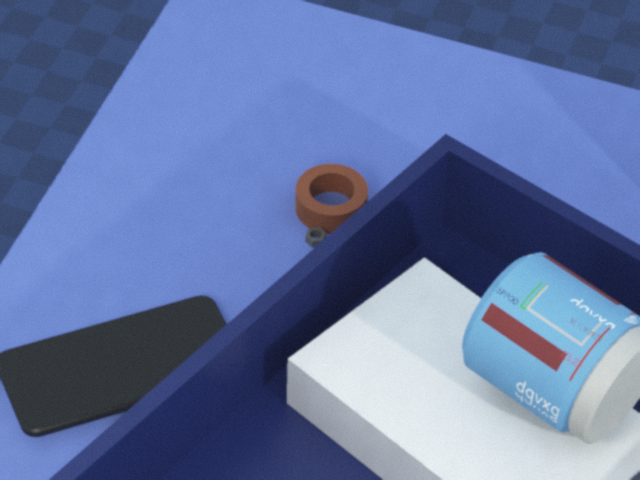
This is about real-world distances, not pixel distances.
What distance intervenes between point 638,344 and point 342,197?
12.90 inches

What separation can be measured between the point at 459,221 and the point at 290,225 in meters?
0.118

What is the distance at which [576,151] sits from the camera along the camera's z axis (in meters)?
1.770

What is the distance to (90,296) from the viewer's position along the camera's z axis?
5.449ft

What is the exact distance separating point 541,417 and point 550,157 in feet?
1.032

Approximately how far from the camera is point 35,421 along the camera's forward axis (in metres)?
1.574

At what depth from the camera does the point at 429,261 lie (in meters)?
1.624

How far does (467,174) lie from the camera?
1.662 m

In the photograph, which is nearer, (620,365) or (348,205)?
(620,365)

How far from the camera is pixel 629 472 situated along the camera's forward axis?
4.943ft

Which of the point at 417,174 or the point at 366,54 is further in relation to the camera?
the point at 366,54

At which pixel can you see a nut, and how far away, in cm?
[314, 233], 170.2 cm

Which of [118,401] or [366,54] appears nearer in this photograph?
[118,401]

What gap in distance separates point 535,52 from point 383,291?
56.27 inches

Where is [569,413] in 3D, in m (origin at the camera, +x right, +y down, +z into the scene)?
(0.151, 0.105, 1.481)

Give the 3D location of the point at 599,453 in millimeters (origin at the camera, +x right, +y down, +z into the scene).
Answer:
(173, 132, 1516)

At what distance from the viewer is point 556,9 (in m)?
3.048

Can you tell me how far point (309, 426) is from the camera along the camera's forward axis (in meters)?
1.584
